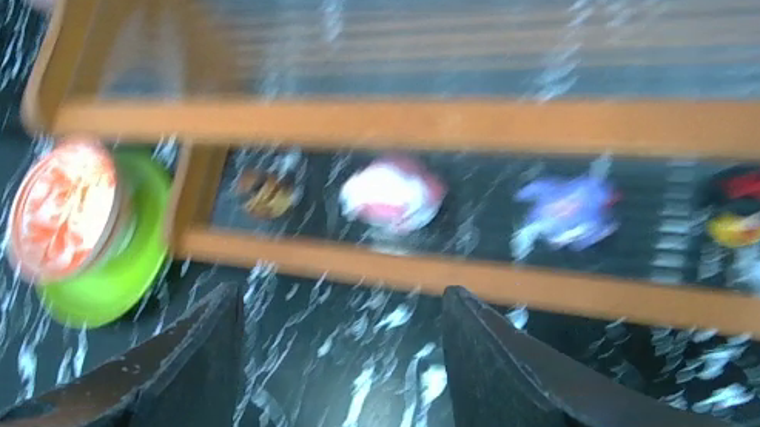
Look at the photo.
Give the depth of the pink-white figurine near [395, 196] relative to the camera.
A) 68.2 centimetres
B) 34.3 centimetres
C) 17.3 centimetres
B
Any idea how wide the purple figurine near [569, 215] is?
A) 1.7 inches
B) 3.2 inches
A
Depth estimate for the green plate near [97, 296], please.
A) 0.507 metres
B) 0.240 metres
A
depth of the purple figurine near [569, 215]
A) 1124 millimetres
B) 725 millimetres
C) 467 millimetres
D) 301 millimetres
D
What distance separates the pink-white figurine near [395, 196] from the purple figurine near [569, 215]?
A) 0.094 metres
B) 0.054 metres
A
